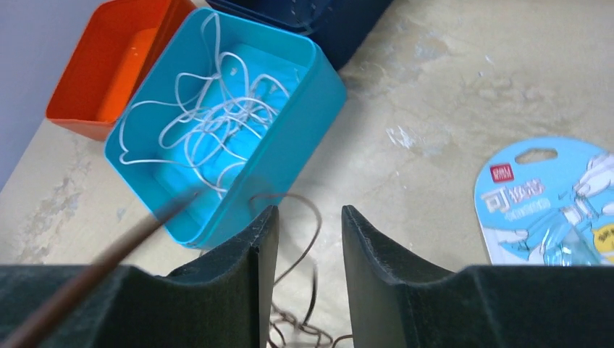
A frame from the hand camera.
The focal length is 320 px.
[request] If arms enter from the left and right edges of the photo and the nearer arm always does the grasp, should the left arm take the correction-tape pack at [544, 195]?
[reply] no
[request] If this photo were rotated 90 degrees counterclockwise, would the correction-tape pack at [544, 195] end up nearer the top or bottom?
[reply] top
